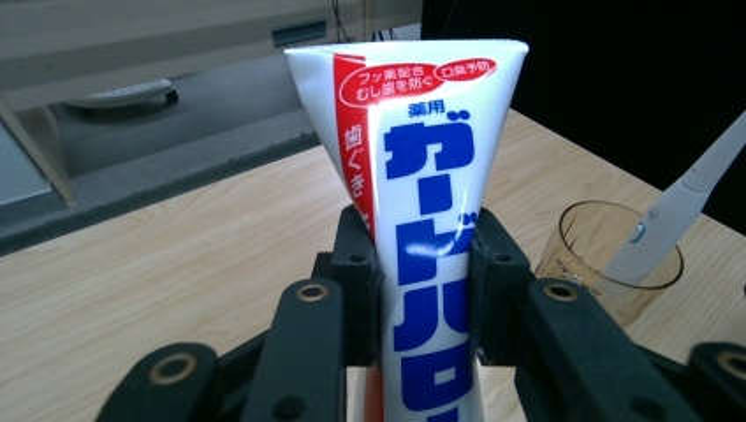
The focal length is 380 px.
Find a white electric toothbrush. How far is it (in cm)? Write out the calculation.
Location: (669, 217)
Edges: (668, 188), (699, 213)
Size in the image = √((699 - 668)² + (213 - 188)²) = 40 px
Physical size ≈ 2.2 cm
Depth = focal length · physical size / size in the image = 380 · 2.2 / 40 = 20.9 cm
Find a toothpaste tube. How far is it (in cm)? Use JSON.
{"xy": [405, 101], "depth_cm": 7.8}
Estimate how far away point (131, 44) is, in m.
1.070
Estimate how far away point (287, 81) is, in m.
1.800
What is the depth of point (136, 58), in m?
1.098
